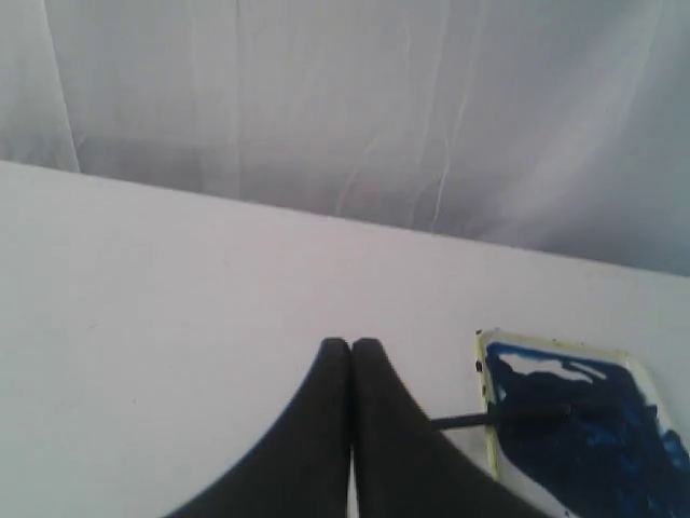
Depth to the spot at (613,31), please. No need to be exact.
Approximately 66 cm.
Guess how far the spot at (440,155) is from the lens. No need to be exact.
About 79 cm from the camera.
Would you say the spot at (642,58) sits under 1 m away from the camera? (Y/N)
Y
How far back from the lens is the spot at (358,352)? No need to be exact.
11 cm.
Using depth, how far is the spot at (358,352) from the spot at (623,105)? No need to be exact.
Estimated: 73 cm.
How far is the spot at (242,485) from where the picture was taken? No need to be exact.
About 7 cm from the camera.
